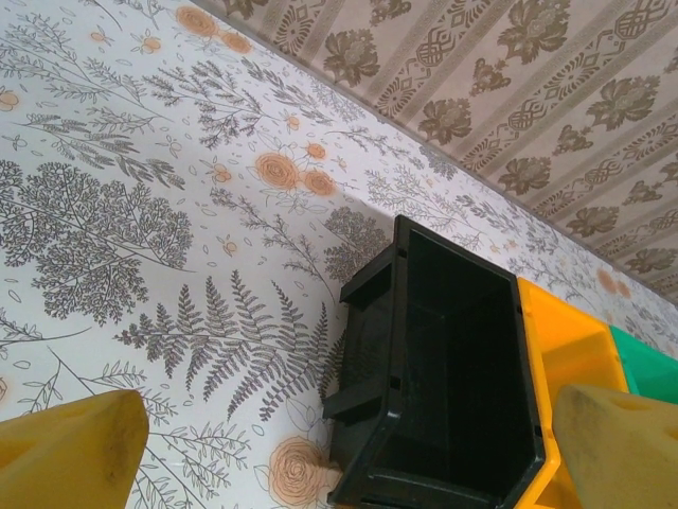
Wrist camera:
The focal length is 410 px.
**Question:** How far is the yellow bin at pixel (570, 345) displaced sideways from the gripper fingers?
**Answer:** 7.7 inches right.

**Question:** How far is the black container at pixel (434, 405) from the end of the gripper fingers?
**Answer:** Around 10.1 inches.

**Question:** Project the fingertip-to-yellow bin at pixel (570, 345) vector onto the approach axis: how long is it?
**Answer:** Around 8.6 inches.

